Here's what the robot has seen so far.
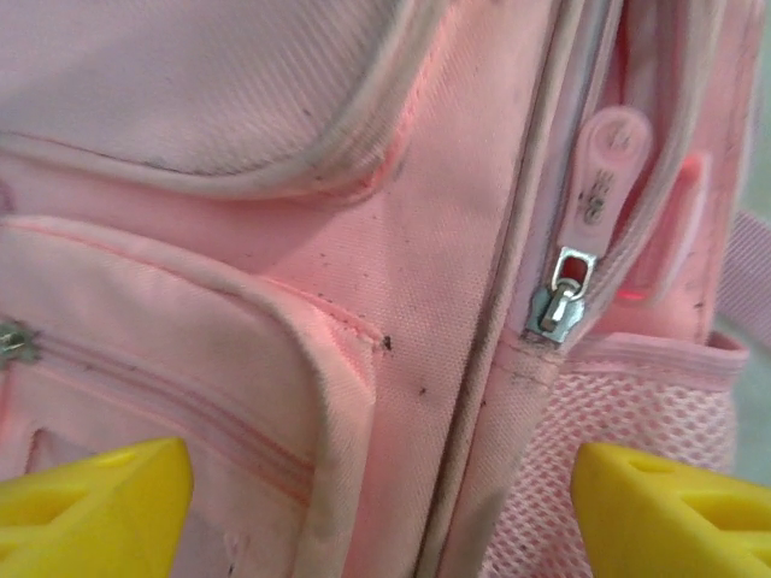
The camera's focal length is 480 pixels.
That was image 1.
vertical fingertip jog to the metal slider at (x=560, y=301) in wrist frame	up: 2.8 cm
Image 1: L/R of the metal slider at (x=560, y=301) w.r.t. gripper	right
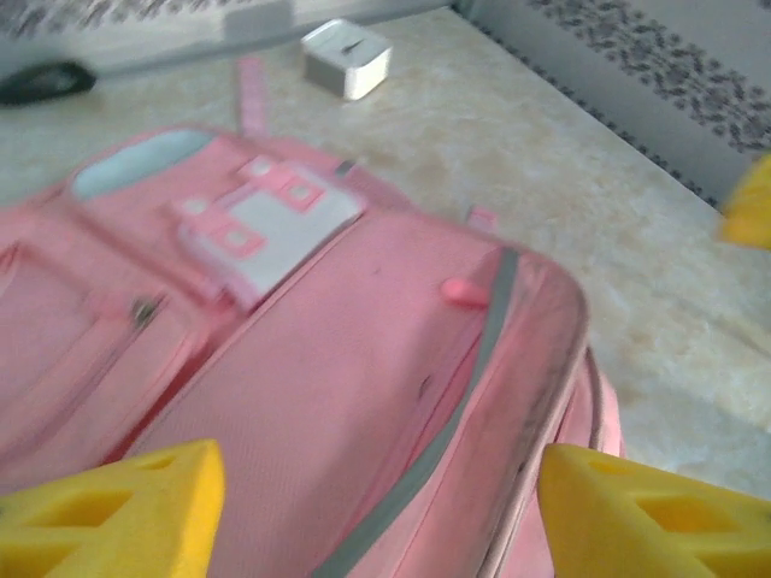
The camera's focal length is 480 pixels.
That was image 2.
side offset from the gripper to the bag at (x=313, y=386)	left: 3.0 cm
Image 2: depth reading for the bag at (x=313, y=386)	21.3 cm
